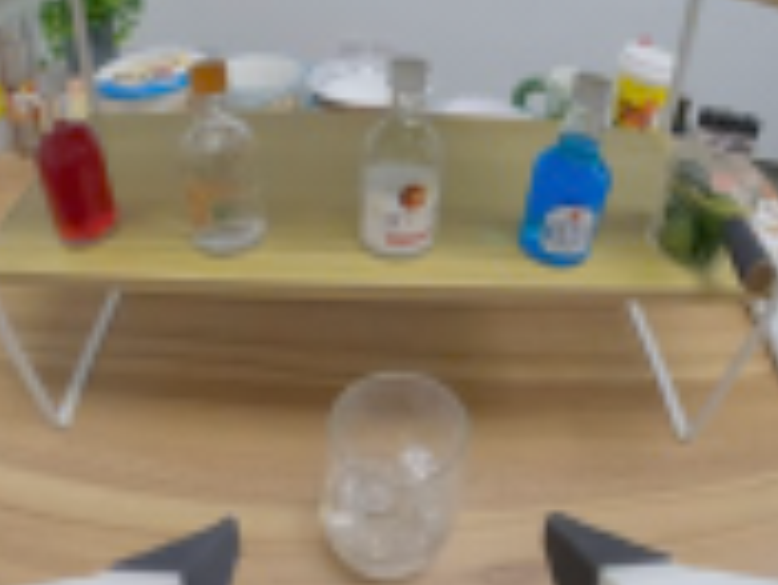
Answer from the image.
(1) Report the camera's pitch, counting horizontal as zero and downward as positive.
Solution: 42°
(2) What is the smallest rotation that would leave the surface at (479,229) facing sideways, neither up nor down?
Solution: 90°
